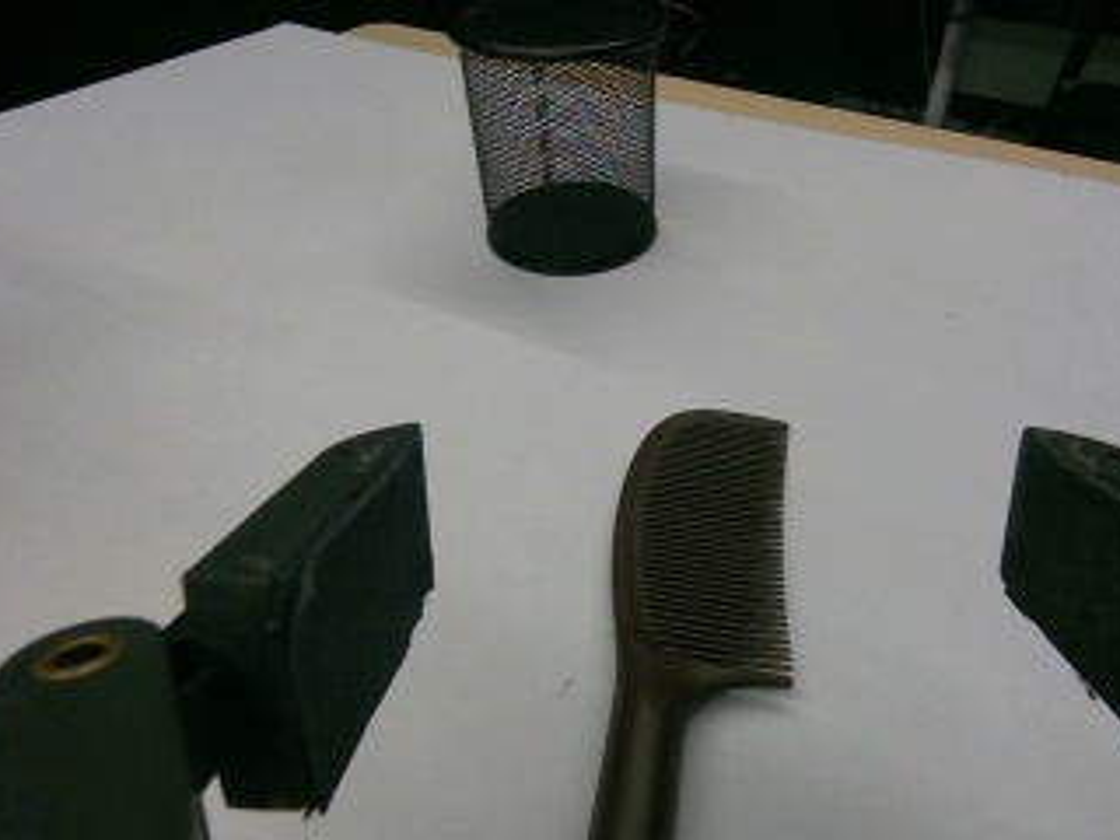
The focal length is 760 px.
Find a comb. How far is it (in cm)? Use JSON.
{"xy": [698, 519], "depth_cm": 23.4}
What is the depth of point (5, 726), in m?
0.05
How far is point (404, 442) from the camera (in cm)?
9.0
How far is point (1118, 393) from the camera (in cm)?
28.5
